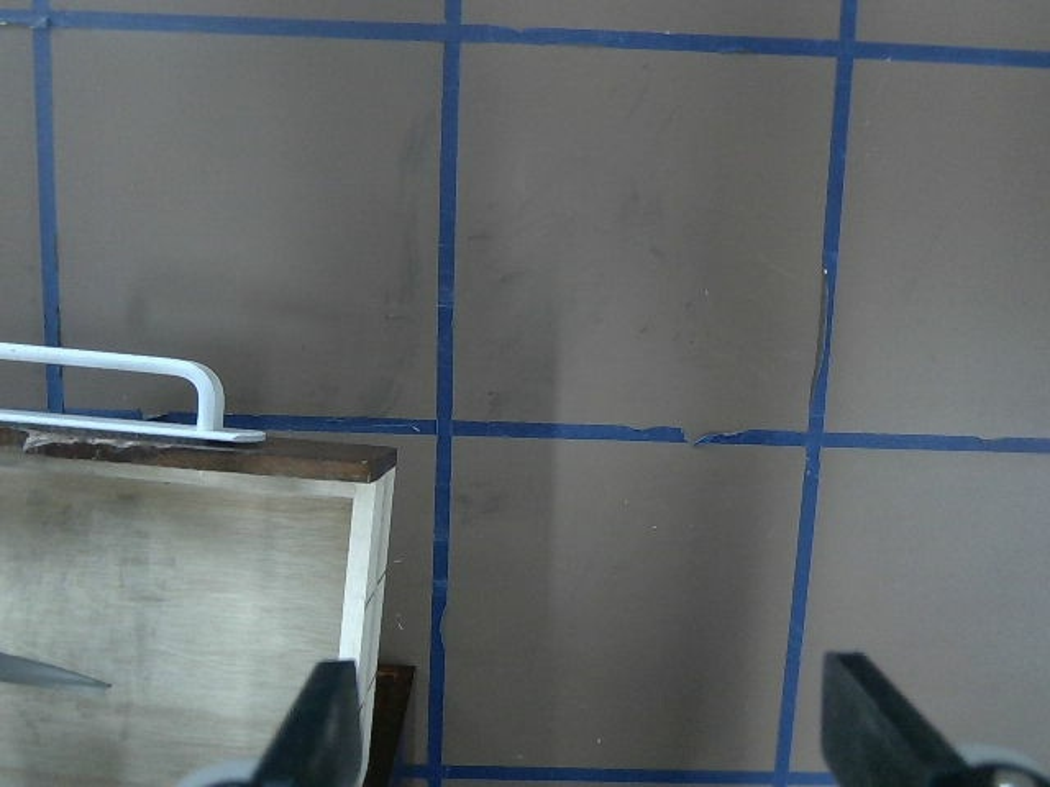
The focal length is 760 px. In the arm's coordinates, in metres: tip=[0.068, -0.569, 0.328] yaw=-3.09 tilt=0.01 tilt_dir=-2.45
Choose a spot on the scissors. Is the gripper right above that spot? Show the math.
Scissors: pixel (20, 671)
Going straight down, the gripper lands at: (543, 441)
Error right in the image ≈ -0.259 m
Error up in the image ≈ -0.091 m
Image right, in the arm's axes = (cos(yaw), sin(yaw)) = (cos(-3.09), sin(-3.09)) = (-0.999, -0.052)
Image up, in the arm's axes = (-sin(yaw), cos(yaw)) = (0.052, -0.999)
Move = error right * image right + error up * image up = -0.259 * (-0.999, -0.052) + (-0.091) * (0.052, -0.999) = (0.254, 0.104) m
Goal = tip + move = (0.068, -0.569) + (0.254, 0.104) = (0.322, -0.465) m
Distance to move = sqrt(0.254^2 + 0.104^2) = 0.274 m
Lined up (within 0.02 m)? 0.274 >= 0.02, so no
